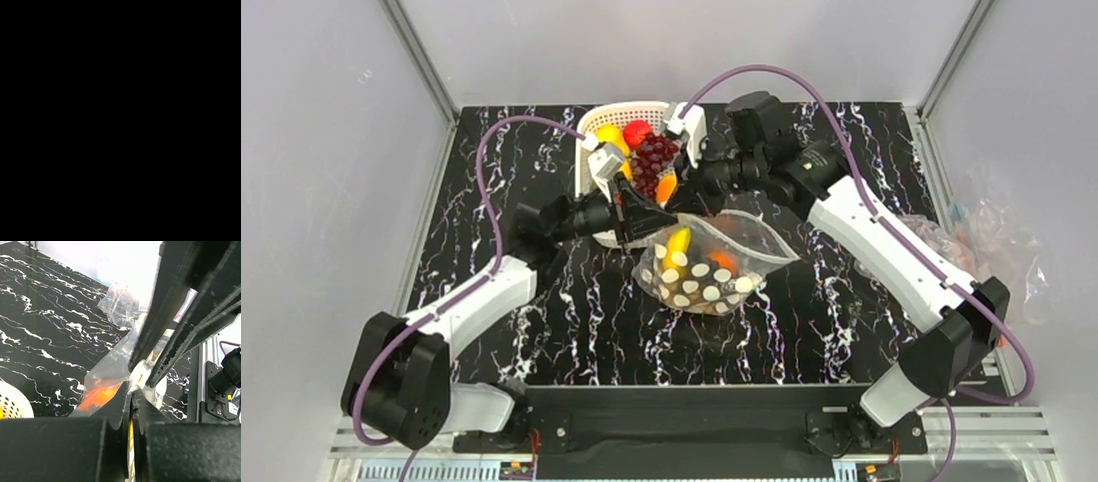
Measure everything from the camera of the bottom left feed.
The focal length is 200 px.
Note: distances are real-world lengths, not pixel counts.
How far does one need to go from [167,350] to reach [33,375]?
0.363m

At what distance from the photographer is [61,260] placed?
71.3 cm

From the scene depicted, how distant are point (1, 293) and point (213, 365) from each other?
637mm

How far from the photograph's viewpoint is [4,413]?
31.5 centimetres

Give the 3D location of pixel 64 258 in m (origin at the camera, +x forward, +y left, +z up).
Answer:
(0.758, 0.210, 0.392)

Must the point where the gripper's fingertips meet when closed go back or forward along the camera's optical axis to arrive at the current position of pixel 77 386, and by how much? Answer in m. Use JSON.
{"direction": "forward", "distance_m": 0.272}

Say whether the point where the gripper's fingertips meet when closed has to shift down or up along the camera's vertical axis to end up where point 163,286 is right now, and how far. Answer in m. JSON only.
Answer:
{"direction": "up", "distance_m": 0.057}

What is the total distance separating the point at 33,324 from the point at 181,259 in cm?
46.8

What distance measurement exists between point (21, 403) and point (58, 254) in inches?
26.66

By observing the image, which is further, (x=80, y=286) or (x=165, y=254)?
(x=80, y=286)

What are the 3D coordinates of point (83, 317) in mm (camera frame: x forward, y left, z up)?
(564, 103, 126)

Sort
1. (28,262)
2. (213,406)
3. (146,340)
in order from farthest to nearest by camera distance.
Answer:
(28,262), (213,406), (146,340)

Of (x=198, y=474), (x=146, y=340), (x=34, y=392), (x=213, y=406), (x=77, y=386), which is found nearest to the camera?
(x=198, y=474)

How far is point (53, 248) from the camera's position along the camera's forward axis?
753 mm

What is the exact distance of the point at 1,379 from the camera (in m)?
0.379

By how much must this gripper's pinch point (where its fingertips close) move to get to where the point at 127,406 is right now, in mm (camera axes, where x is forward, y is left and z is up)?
(-50, 5, -2)

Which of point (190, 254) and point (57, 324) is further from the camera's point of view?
point (57, 324)

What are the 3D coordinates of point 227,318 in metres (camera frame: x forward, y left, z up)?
(0.126, -0.072, 0.029)

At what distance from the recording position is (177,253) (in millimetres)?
86

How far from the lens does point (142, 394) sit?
0.365 feet

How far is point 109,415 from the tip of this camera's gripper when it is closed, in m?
0.065

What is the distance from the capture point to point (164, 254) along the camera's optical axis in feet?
0.291

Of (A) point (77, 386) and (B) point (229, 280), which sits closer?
(B) point (229, 280)

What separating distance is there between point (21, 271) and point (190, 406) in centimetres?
62.0

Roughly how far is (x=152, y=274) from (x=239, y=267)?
2.166 ft

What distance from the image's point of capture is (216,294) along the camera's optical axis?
0.084 meters

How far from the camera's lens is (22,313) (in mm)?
498
